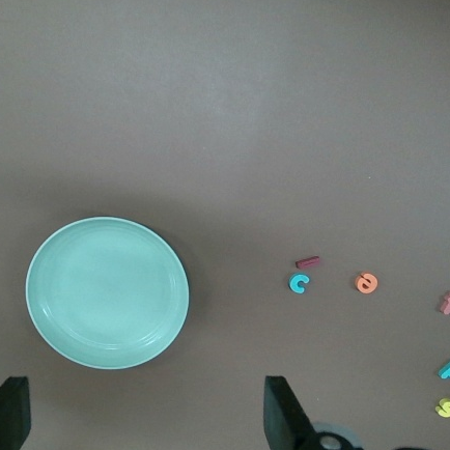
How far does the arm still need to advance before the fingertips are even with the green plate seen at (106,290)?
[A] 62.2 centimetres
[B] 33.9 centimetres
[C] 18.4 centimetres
B
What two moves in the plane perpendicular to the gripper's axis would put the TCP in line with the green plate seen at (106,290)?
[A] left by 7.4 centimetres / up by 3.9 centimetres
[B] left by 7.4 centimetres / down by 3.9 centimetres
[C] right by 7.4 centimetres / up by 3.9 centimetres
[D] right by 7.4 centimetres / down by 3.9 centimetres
B
